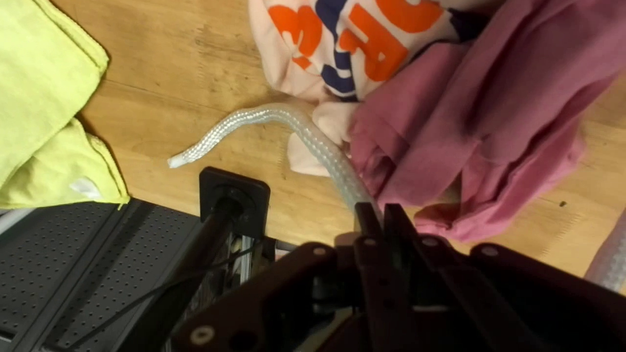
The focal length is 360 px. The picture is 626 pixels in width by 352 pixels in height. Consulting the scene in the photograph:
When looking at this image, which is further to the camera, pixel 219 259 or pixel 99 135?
pixel 99 135

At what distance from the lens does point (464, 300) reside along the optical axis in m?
0.090

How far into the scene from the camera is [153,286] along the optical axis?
1.006m

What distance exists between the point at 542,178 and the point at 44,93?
0.428 metres

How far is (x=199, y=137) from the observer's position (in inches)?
14.17

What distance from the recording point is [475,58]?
0.587 feet

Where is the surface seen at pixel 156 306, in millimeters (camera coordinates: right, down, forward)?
(-119, 98, 273)

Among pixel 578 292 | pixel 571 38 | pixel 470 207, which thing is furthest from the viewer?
pixel 470 207

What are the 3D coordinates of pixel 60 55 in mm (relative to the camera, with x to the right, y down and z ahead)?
(-230, -112, 326)

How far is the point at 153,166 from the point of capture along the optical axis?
39.8 cm

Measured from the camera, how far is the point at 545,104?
0.170 m

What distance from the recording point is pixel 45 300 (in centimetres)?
85.9

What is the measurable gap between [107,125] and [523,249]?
0.444 metres

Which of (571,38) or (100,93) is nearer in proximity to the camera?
(571,38)

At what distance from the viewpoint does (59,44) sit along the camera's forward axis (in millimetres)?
321

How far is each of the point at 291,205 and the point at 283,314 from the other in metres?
0.290

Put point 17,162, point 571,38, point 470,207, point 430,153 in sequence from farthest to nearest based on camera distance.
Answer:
point 17,162 → point 470,207 → point 430,153 → point 571,38

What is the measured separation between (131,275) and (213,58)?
90.7cm

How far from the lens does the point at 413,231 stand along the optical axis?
0.138 metres

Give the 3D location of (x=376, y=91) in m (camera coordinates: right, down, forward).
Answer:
(0.039, -0.055, 0.227)

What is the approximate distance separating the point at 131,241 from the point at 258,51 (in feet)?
3.290

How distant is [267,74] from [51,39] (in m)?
0.204

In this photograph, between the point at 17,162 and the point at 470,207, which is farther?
the point at 17,162
